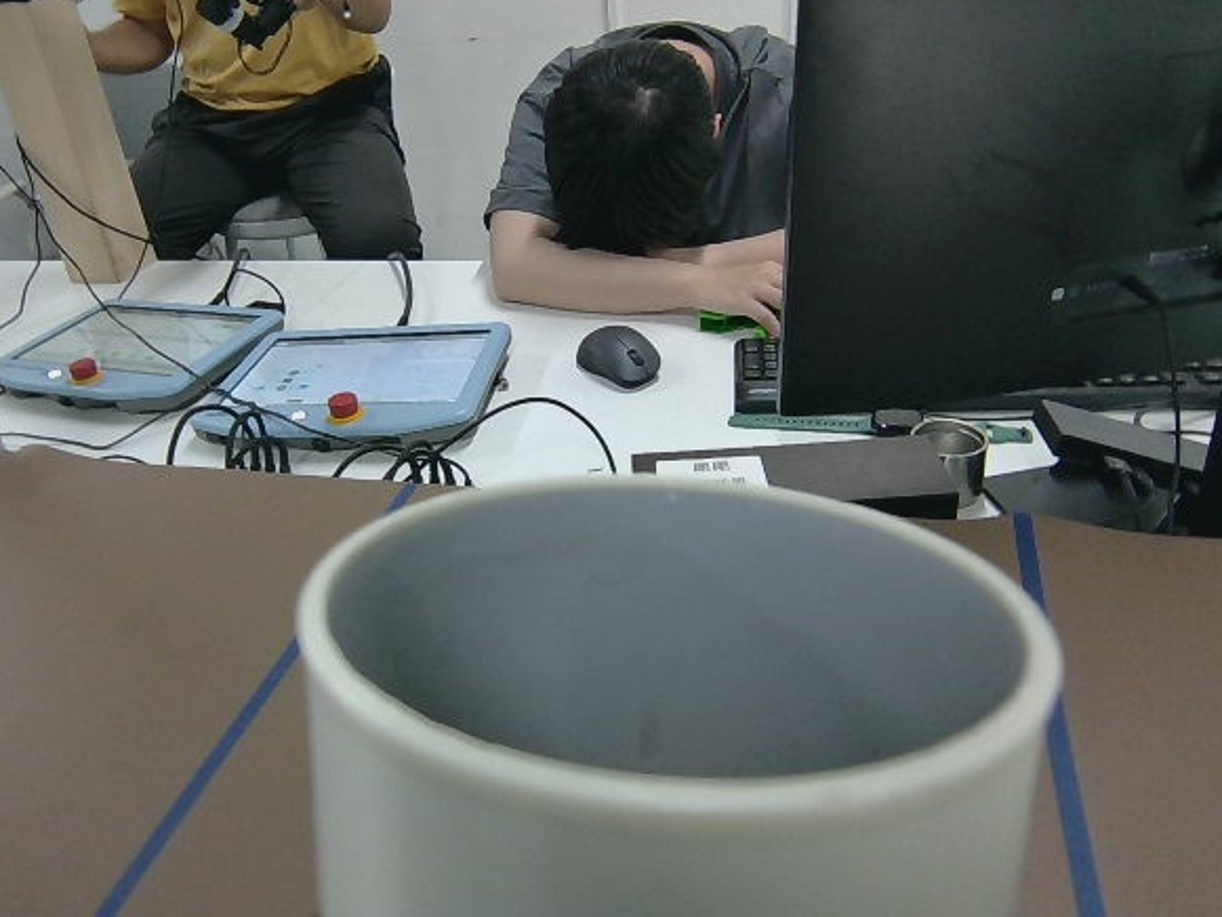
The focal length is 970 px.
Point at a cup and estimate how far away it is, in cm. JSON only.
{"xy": [644, 695], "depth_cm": 15.6}
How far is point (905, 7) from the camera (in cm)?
51.9
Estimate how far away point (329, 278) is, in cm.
137.6
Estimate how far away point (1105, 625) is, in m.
0.506
